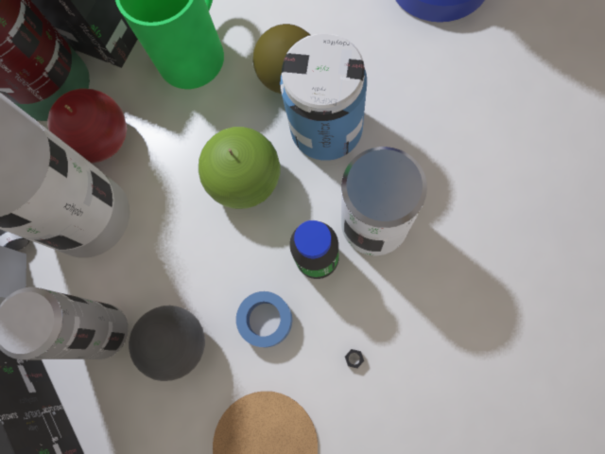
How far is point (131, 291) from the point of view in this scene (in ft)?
1.73

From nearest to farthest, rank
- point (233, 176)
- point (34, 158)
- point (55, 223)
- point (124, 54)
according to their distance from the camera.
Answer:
point (34, 158) → point (55, 223) → point (233, 176) → point (124, 54)

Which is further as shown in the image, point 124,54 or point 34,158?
point 124,54

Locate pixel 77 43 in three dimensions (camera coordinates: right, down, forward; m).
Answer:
(-0.244, -0.198, 0.575)

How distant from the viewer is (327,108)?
0.43m

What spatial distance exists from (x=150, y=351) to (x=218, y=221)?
149mm

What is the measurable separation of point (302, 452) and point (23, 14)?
0.46 metres

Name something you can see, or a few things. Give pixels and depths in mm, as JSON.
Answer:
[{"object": "can", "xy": [60, 326], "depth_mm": 390}, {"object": "ball", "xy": [166, 342], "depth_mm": 446}]

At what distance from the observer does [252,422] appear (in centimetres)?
48.5

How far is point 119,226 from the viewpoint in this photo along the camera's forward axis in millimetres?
527

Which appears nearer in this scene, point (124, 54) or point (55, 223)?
point (55, 223)

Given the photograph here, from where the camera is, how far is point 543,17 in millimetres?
567

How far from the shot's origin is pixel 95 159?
52.8 centimetres

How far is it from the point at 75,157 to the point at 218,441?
0.28 metres

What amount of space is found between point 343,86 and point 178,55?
0.18 metres

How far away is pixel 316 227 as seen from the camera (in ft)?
1.44

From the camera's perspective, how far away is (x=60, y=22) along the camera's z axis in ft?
1.76

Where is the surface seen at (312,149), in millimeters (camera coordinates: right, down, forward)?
(10, -75, 518)
